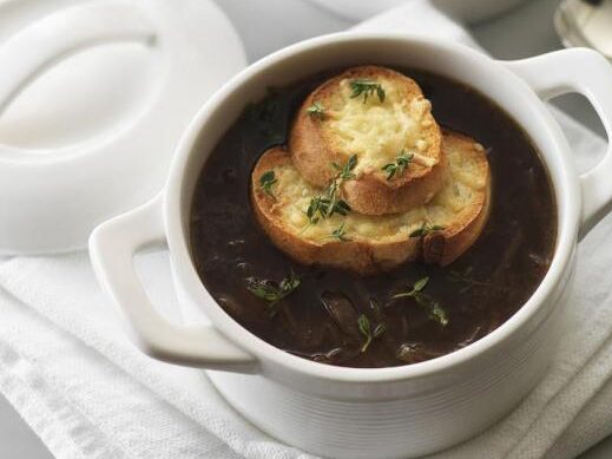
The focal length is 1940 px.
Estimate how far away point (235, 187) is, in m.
0.585
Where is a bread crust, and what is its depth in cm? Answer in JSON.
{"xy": [387, 246], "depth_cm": 56.3}
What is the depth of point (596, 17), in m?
0.714
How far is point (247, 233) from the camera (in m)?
0.575
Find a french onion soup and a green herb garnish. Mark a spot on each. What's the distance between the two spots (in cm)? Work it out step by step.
French onion soup: pixel (374, 218), depth: about 57.3 cm
Green herb garnish: pixel (331, 194), depth: about 57.3 cm
Gap in the image plane: about 1.4 cm
Depth gap = 57.3 - 57.3 = 0.0 cm
Distance = sqrt(gap in the image plane^2 + depth gap^2) = sqrt(1.4^2 + 0.0^2) = 1.4 cm
